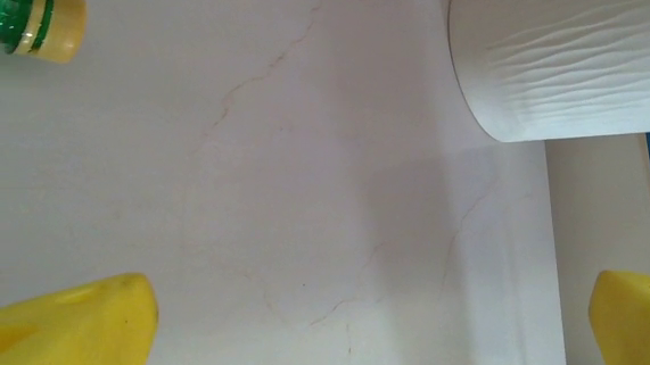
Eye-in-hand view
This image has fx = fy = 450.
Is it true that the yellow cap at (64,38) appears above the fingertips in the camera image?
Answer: yes
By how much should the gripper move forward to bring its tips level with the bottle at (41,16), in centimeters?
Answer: 9.9
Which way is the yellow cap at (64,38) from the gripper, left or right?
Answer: left
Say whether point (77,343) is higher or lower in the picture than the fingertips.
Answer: lower
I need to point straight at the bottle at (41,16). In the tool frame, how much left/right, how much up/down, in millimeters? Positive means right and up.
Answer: -124, 38
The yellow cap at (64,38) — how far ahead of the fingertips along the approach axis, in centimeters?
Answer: 10.3
